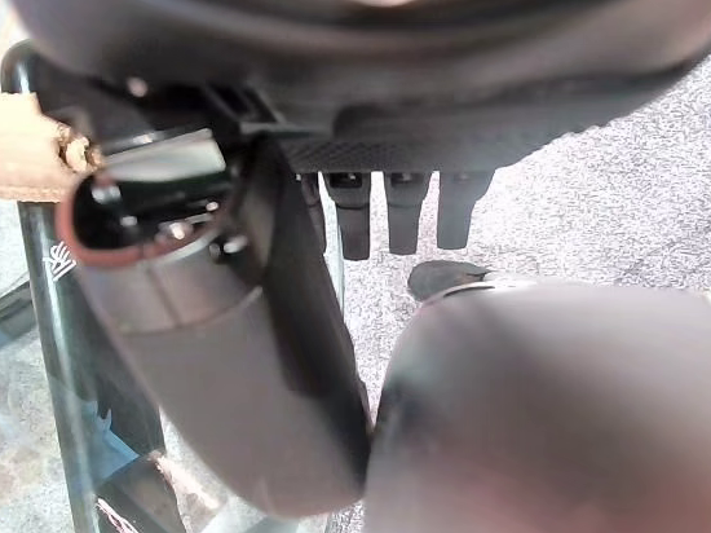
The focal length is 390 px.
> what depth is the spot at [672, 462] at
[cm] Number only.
7.7
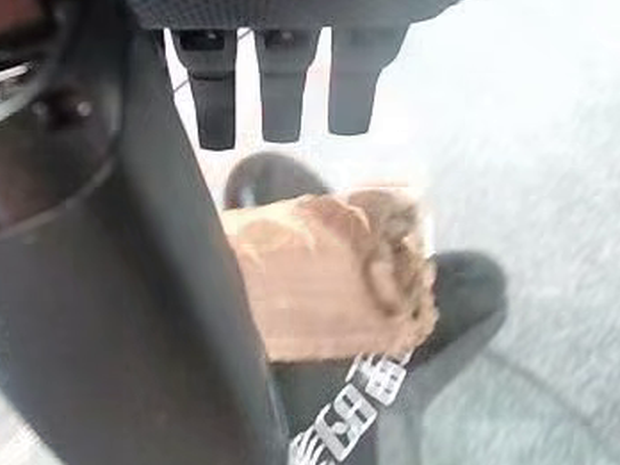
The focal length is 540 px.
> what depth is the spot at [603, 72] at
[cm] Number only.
59.9
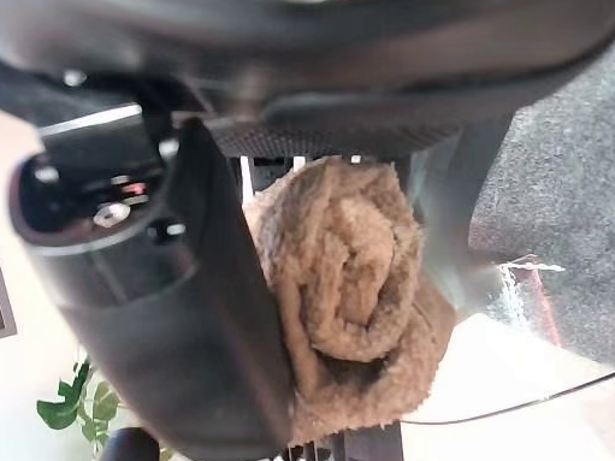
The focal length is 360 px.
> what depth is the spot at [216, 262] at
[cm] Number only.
6.0
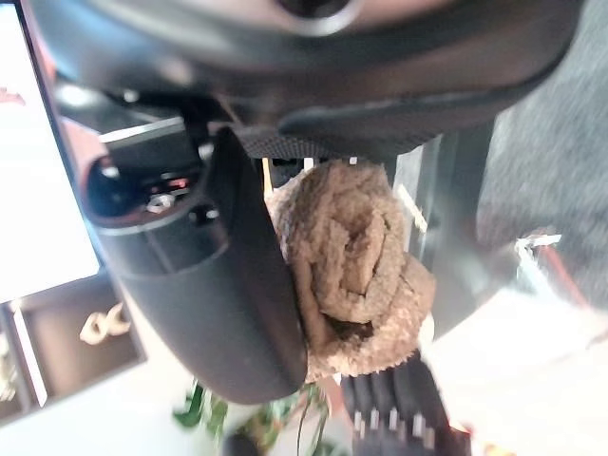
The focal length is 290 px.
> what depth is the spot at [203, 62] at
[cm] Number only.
4.5
